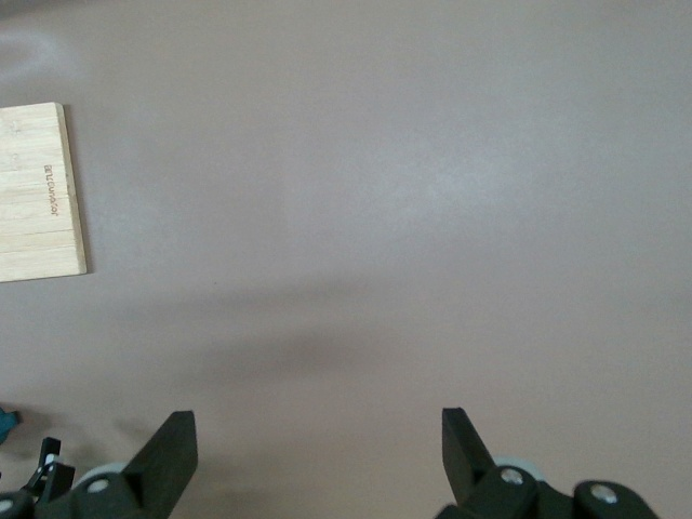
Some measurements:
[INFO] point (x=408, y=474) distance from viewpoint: 59.5cm.
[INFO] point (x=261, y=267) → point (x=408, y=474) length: 36.1cm.
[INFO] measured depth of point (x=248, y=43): 56.0cm.
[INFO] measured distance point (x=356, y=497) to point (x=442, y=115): 55.1cm.
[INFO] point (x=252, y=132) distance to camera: 56.9cm.
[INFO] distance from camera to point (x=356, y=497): 60.3cm.
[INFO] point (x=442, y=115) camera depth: 55.2cm.
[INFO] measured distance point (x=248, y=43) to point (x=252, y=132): 11.8cm.
